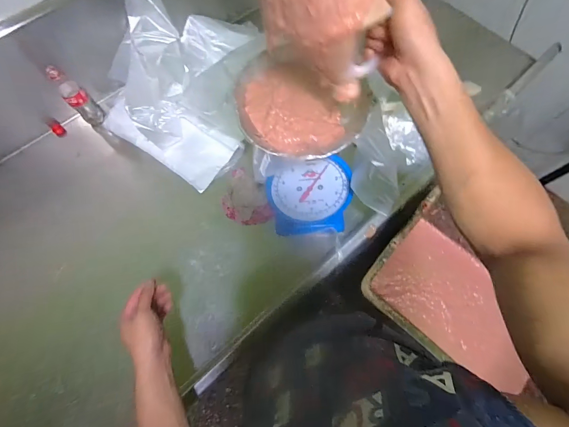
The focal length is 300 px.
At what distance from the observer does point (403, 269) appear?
1063 mm

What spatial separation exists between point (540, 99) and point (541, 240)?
1574 millimetres

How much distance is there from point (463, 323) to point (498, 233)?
84.3cm

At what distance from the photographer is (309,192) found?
73.3 cm

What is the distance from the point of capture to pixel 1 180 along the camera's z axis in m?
0.88

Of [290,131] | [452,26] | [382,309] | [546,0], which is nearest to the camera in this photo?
[290,131]

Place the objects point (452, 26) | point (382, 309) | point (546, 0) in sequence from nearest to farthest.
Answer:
point (382, 309) < point (452, 26) < point (546, 0)

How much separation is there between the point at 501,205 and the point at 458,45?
1.02 meters

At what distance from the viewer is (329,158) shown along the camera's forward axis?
67.0 centimetres

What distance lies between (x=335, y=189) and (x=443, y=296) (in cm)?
66.3

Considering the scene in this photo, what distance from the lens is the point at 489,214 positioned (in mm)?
358

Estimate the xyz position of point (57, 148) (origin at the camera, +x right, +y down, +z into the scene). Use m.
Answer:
(-0.682, -0.194, 0.950)

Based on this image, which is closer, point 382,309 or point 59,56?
point 382,309

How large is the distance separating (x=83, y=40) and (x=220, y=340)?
36.04 inches

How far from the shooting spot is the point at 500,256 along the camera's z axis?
350 millimetres

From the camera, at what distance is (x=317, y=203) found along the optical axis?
2.471 feet

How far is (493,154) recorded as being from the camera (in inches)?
13.91

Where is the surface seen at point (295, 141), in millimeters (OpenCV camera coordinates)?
(20, -131, 553)

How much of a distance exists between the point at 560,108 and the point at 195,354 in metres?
1.85

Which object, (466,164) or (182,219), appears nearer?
(466,164)

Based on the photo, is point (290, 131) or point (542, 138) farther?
point (542, 138)

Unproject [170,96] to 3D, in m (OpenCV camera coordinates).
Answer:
(-0.316, -0.327, 0.869)

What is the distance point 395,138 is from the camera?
0.84 meters
